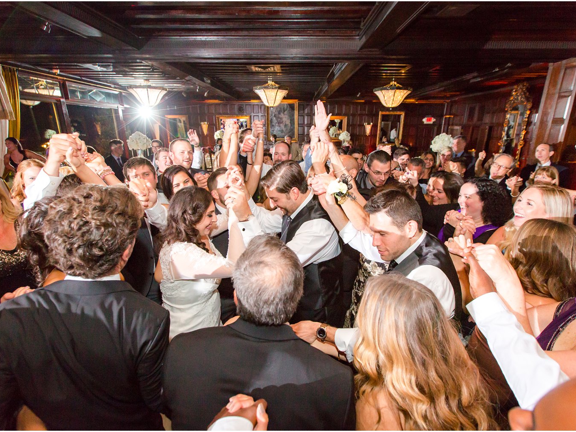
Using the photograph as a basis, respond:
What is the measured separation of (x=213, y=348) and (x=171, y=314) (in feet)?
3.19

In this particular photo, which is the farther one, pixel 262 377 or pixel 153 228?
pixel 153 228

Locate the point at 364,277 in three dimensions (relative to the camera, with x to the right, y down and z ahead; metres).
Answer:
(0.61, 0.48, 2.14)

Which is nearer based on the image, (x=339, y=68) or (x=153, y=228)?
(x=153, y=228)

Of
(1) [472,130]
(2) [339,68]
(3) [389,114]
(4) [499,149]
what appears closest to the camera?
(2) [339,68]

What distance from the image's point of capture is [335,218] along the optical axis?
227cm

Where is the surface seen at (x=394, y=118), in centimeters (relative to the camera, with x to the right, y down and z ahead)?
(512, -468, 1306)

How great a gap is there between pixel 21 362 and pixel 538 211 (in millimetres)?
3173

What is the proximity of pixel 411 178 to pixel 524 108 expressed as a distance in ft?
21.3

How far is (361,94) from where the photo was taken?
11368 millimetres

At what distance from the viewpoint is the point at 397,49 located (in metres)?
3.86

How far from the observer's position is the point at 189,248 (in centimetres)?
164

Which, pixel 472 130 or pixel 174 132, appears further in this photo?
pixel 174 132

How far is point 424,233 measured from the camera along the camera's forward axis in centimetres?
170

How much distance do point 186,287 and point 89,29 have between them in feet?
10.2

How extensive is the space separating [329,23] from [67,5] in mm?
2776

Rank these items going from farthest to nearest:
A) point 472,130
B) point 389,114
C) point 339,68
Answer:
point 389,114
point 472,130
point 339,68

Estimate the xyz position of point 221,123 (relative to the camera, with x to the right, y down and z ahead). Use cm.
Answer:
(-319, -442, 1310)

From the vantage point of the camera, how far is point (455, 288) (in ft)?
5.16

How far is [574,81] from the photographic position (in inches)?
174

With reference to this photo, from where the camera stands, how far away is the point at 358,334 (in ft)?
4.46

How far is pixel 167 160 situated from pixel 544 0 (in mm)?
4702

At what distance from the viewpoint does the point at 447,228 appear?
253cm
